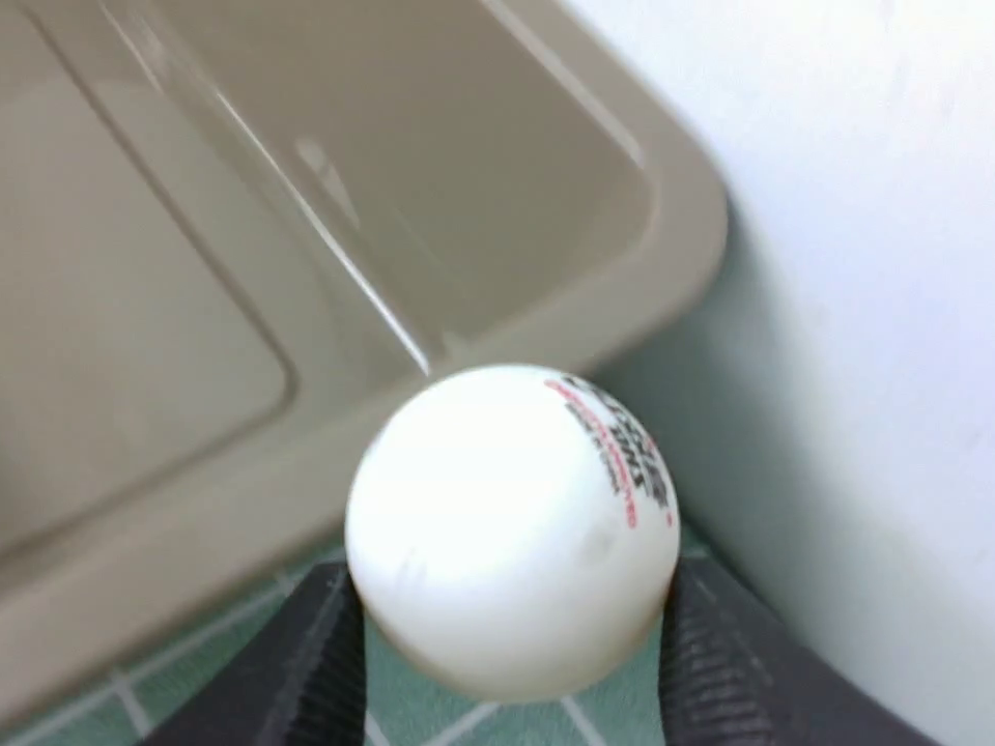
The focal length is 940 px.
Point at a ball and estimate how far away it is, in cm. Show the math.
Position in the image: (514, 529)
Opposite edges: (395, 413), (633, 651)
Size in pixels = √((633 - 395)² + (651 - 413)²) = 337 px
True size ≈ 3.9 cm
Depth = focal length × true size / size in pixels = 940 × 3.9 / 337 = 10.9 cm
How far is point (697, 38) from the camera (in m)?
0.17
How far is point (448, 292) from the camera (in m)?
0.23
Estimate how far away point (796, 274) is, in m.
0.18
